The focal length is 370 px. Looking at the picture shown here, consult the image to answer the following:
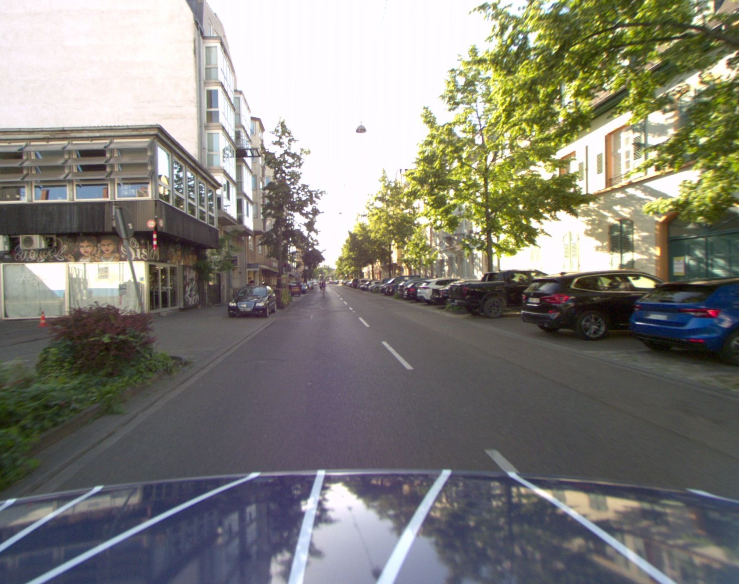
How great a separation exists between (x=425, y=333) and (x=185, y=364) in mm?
7225

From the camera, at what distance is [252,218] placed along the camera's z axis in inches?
1227

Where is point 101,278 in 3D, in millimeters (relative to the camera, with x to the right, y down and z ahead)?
(-10931, -541, 13714)

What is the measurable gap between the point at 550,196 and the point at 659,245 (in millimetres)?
4117

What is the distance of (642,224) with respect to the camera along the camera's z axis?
633 inches

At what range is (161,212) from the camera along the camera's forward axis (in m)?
13.1

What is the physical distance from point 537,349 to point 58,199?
54.8 ft

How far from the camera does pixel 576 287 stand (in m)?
9.64

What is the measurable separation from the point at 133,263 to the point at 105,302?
91.1 inches

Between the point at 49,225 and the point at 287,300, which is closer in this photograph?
the point at 49,225

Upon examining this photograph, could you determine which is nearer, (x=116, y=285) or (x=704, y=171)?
(x=704, y=171)

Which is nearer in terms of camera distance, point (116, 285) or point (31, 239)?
point (31, 239)

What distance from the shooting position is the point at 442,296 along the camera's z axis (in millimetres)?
19703

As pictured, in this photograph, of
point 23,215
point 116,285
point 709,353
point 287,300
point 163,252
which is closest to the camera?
point 709,353

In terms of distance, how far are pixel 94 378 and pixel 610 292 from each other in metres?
10.8

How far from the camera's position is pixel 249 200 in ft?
97.9

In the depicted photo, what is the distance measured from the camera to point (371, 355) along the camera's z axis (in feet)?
27.3

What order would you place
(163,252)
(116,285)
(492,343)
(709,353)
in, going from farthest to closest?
(163,252)
(116,285)
(492,343)
(709,353)

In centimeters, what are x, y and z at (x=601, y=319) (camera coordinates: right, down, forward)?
(530, 62, 951)

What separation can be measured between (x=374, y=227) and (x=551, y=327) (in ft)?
111

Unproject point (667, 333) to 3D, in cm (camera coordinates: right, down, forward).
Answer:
(522, 73, 742)

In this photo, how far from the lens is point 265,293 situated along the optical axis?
698 inches

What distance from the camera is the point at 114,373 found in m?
4.97
